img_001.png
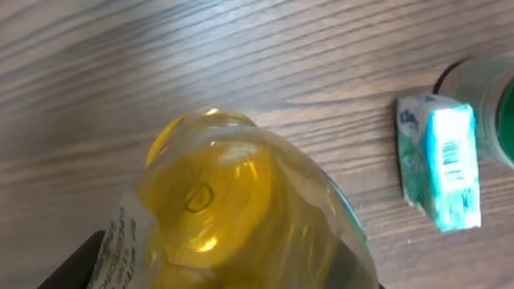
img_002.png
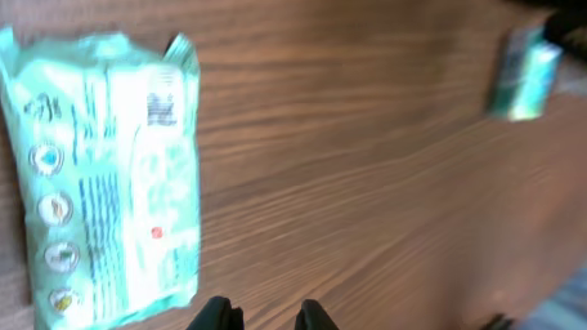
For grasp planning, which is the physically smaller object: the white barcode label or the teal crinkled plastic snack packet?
The white barcode label.

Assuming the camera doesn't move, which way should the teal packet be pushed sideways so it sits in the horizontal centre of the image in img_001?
Left.

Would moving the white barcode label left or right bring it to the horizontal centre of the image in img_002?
Right.

